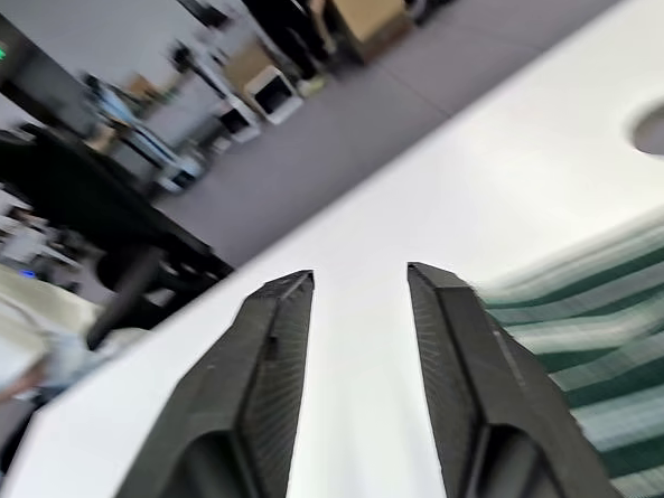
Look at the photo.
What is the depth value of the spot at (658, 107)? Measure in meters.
0.230 m
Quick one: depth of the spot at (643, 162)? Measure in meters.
0.220 m
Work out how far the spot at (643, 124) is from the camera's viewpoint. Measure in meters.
0.231 m
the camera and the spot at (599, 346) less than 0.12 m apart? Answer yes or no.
no
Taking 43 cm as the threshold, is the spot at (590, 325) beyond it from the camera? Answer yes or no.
no
